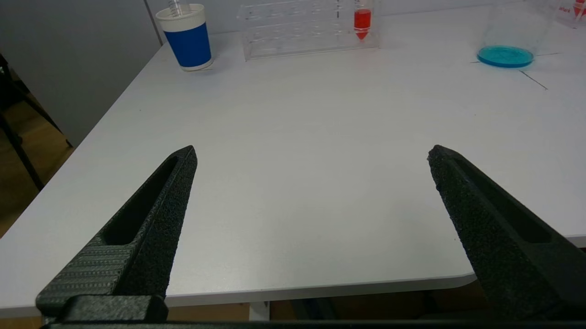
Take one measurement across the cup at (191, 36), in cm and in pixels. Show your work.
Actual span ≈ 6.5 cm
Endpoints: (168, 41), (207, 34)
Apparent span = √((207 − 168)² + (41 − 34)²) = 40 px
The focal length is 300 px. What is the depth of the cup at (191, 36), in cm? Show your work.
Depth = focal length × actual span / apparent span = 300 × 6.5 / 40 = 48.8 cm
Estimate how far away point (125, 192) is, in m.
0.315
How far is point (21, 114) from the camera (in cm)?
212.5
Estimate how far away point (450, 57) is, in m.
0.461
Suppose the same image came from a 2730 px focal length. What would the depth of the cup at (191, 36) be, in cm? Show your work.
Depth = focal length × actual span / apparent span = 2730 × 6.5 / 40 = 443.6 cm
